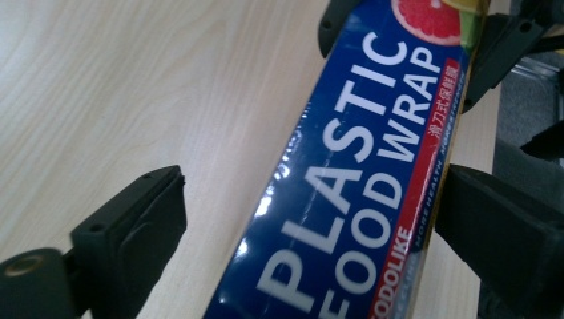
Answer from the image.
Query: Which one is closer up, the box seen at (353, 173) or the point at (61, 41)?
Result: the box seen at (353, 173)
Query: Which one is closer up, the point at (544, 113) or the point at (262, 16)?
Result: the point at (262, 16)
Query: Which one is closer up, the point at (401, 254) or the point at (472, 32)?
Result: the point at (401, 254)
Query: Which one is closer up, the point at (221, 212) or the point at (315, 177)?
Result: the point at (315, 177)
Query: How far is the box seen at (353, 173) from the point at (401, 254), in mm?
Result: 24 mm
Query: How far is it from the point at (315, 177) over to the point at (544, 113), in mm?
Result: 1168 mm
